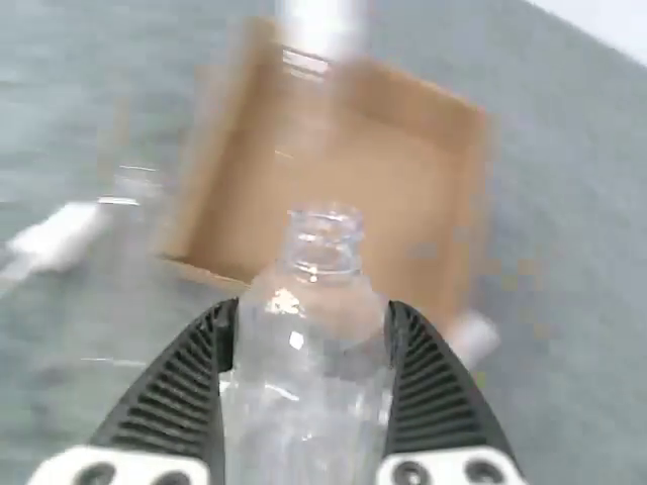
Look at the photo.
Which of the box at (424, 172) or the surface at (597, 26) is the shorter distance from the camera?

box at (424, 172)

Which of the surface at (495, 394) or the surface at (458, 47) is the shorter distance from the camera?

surface at (495, 394)

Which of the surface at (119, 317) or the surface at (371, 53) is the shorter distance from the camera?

surface at (119, 317)

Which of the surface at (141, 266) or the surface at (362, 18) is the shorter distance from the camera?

surface at (141, 266)

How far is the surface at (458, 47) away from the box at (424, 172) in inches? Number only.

4.8

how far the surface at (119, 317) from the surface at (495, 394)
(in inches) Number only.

9.1

